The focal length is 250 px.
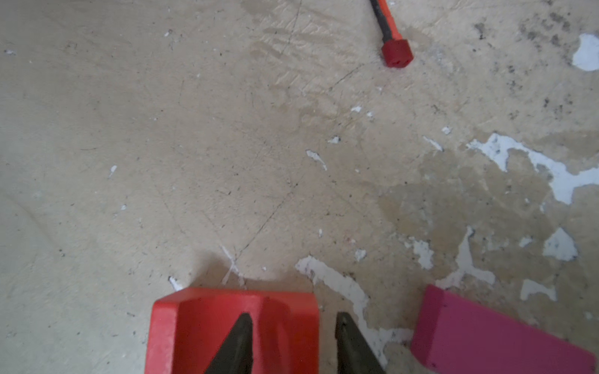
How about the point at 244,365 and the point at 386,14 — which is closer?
the point at 244,365

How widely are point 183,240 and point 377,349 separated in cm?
10.2

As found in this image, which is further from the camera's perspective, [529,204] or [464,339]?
[529,204]

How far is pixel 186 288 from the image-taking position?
111mm

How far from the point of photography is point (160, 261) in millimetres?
121

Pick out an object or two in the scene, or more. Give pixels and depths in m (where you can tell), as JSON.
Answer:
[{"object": "plug", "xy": [397, 54], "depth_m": 0.130}, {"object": "magenta brick", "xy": [497, 353], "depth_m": 0.102}, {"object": "red arch-shaped wood block", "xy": [202, 328]}]

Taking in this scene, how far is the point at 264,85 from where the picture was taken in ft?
0.445

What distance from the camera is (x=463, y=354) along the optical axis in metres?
0.102

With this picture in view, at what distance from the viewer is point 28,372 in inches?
4.47

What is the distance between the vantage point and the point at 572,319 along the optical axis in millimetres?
117

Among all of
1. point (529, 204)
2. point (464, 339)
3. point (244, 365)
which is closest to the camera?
point (244, 365)

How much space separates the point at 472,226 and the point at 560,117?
7.2cm

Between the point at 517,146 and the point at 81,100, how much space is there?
0.230 meters

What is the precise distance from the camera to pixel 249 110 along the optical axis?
5.26 inches

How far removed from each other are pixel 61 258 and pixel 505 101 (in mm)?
236

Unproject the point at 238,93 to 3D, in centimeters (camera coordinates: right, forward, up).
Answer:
(-3.3, 13.5, 4.7)

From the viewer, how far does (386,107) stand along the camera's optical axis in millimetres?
133

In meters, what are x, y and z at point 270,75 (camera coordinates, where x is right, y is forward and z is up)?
(-0.016, 0.137, 0.057)
